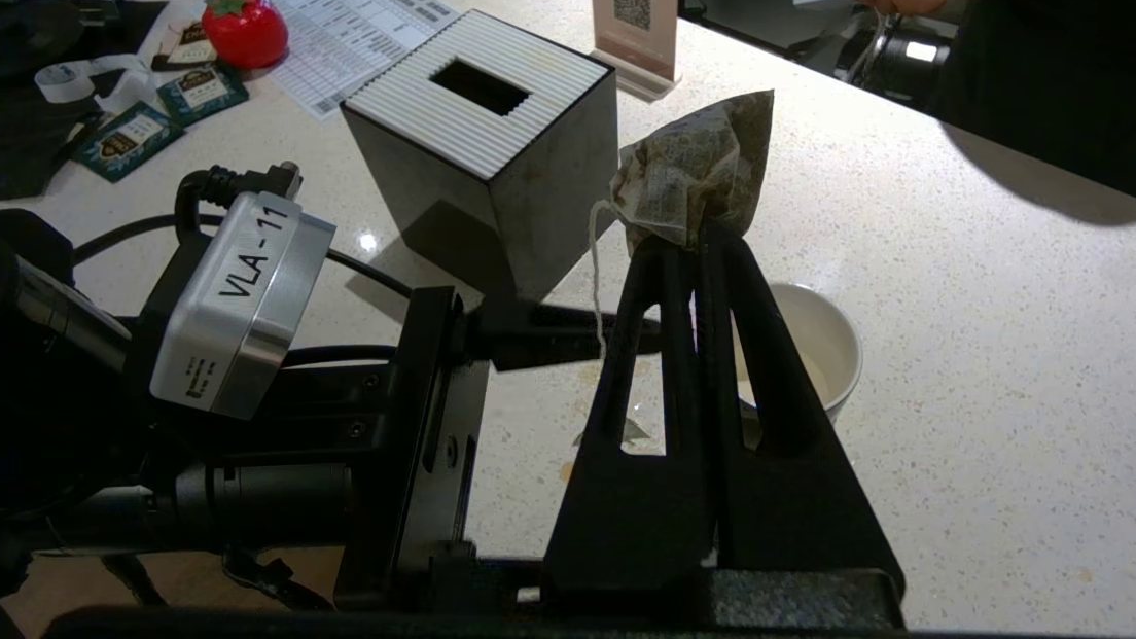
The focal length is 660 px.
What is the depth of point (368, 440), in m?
0.21
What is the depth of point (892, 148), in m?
0.61
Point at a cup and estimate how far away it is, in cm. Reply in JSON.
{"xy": [823, 331], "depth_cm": 40.7}
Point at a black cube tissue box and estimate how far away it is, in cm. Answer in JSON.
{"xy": [481, 120], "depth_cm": 42.1}
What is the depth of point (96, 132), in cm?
64.3
